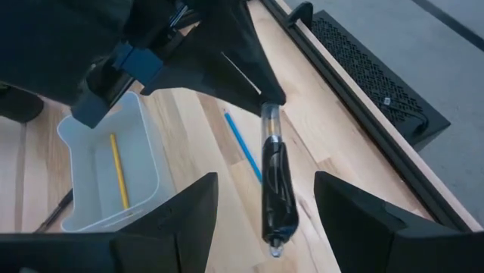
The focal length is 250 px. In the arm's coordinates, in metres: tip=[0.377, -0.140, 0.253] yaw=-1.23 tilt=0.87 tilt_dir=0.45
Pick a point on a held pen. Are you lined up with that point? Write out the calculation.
Held pen: at (274, 182)
Spot straight below the gripper: (266, 179)
Gap right in the image ~ 0.004 m
Gap up in the image ~ -0.001 m
Image right, in the arm's axes = (cos(yaw), sin(yaw)) = (cos(-1.23), sin(-1.23)) = (0.334, -0.942)
Image up, in the arm's axes = (-sin(yaw), cos(yaw)) = (0.942, 0.334)
Move = gap right * image right + gap up * image up = 0.004 * (0.334, -0.942) + (-0.001) * (0.942, 0.334) = (0.000, -0.004) m
Goal = tip + move = (0.377, -0.140) + (0.000, -0.004) = (0.377, -0.144) m
Length of the move = sqrt(0.000**2 + (-0.004)**2) = 0.004 m
Lined up (within 0.02 m)? 0.004 < 0.02, so yes
